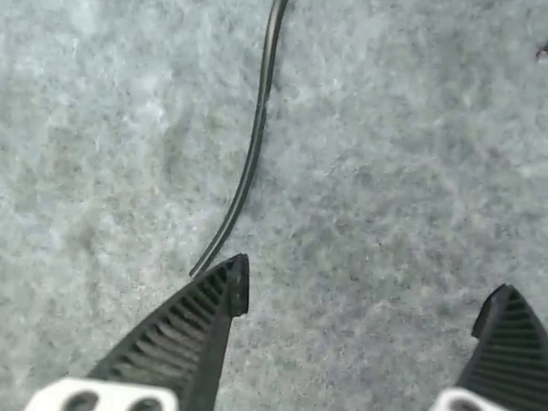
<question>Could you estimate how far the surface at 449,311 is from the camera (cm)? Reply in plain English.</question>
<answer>The depth is 15.7 cm.</answer>
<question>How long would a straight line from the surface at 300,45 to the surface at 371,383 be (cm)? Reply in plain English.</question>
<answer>Roughly 13.7 cm.</answer>
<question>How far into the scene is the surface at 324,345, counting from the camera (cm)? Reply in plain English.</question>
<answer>Depth: 15.3 cm.</answer>
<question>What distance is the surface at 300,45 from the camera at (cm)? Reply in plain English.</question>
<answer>Looks like 15.5 cm.</answer>
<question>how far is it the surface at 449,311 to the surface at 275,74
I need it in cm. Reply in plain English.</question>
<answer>I get 11.8 cm.</answer>
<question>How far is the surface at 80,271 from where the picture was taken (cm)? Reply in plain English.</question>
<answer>14.7 cm or so.</answer>
